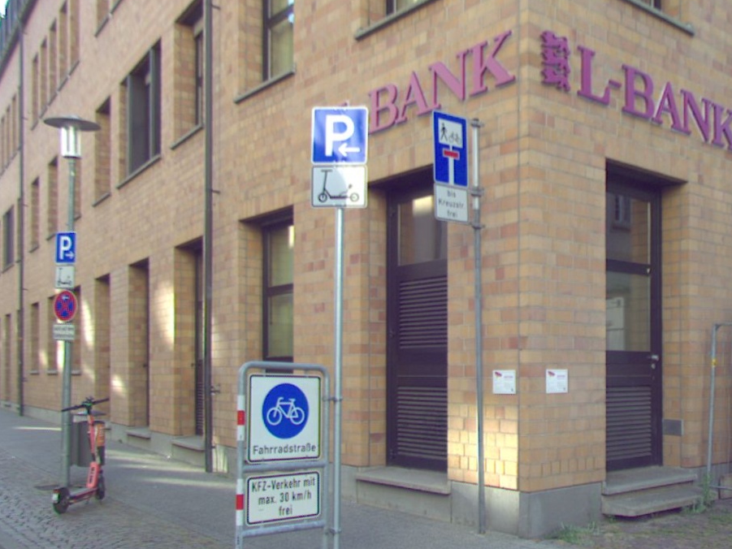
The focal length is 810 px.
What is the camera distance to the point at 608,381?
7670 mm

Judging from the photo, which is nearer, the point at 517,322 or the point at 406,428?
the point at 517,322

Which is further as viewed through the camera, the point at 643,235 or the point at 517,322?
the point at 643,235

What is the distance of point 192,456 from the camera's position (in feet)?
43.6

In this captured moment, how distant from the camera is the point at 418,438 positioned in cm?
893

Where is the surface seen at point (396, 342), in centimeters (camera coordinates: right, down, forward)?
(36, 75, 926)

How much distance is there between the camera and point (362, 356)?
923cm

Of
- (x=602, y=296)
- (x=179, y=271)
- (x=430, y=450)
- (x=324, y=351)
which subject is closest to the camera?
(x=602, y=296)

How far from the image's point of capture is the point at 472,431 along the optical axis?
7650 mm

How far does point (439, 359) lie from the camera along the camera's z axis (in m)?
8.72

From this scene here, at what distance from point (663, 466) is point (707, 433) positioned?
0.65 metres

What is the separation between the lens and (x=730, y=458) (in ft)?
28.9

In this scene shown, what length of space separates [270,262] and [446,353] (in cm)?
419

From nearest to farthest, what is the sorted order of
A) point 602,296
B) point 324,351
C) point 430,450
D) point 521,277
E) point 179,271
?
point 521,277, point 602,296, point 430,450, point 324,351, point 179,271

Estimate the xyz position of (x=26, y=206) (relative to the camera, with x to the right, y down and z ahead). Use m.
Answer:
(-10.92, -2.06, 28.64)

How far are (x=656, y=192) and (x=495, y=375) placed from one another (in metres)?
3.18

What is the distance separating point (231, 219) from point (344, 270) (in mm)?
3025

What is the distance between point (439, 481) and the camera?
8062mm

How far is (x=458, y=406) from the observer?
308 inches

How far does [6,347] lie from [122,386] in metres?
17.6

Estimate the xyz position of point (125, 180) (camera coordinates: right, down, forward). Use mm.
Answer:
(-4911, -1843, 17987)

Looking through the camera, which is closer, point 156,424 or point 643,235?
point 643,235

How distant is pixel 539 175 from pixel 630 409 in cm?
287
